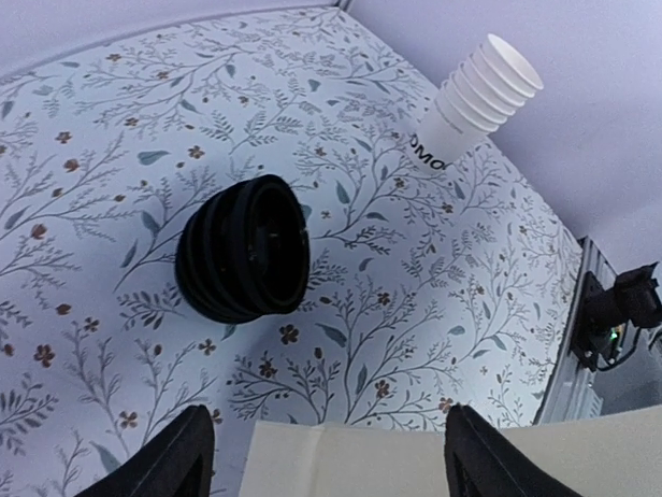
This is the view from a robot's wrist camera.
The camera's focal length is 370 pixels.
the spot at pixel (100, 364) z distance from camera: 0.221 m
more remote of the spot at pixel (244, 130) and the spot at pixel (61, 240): the spot at pixel (244, 130)
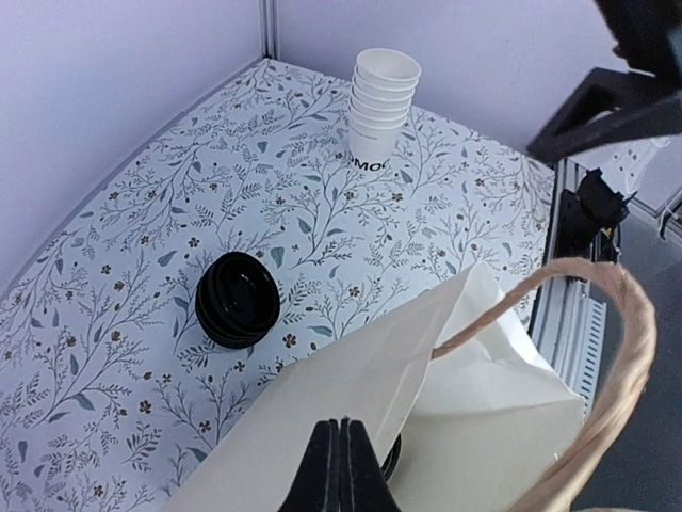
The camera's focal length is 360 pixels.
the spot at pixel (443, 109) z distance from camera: 0.736 m
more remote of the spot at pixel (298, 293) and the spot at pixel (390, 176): the spot at pixel (390, 176)
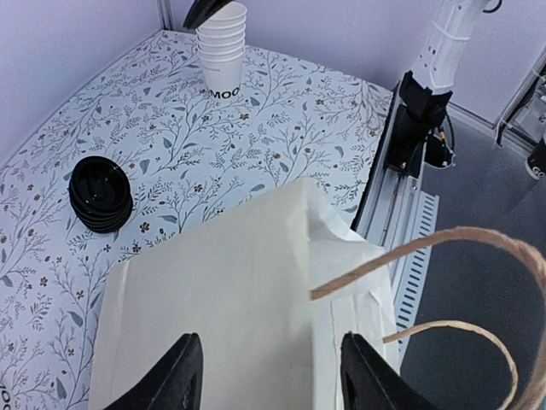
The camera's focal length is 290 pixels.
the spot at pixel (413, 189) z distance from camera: 0.468 m
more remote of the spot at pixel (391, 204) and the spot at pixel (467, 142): the spot at pixel (467, 142)
